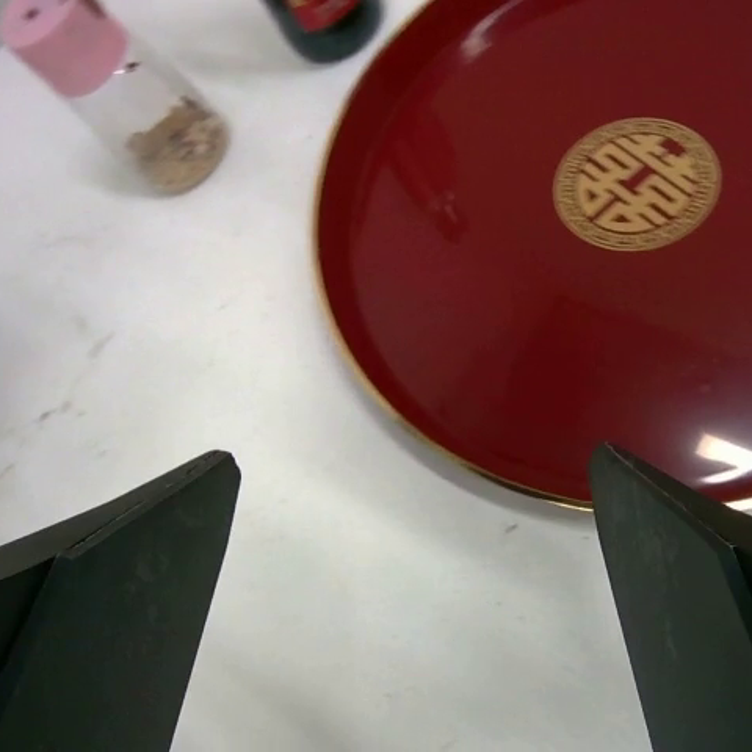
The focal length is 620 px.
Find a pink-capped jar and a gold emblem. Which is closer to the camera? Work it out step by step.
Pink-capped jar: pixel (127, 93), depth: about 31.6 cm
Gold emblem: pixel (639, 180), depth: about 27.6 cm
Depths: 27.6 < 31.6
Answer: gold emblem
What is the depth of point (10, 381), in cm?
36.8
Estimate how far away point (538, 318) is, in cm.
27.0
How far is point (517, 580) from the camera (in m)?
0.243
